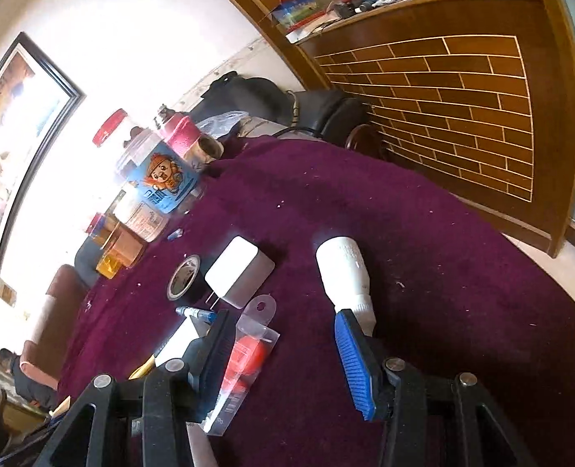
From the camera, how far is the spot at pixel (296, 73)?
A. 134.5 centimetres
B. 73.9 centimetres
A.
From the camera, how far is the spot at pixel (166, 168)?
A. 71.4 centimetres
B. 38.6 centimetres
B.
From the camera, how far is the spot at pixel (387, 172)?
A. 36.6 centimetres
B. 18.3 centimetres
B.
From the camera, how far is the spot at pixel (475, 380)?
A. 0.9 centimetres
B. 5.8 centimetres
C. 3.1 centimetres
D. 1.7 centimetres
B.
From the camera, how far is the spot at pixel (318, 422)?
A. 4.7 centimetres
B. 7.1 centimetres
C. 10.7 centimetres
C.
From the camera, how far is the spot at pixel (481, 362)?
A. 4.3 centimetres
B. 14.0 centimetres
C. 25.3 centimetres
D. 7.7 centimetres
D.
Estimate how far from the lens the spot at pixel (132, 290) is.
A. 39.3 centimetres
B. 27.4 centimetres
A.
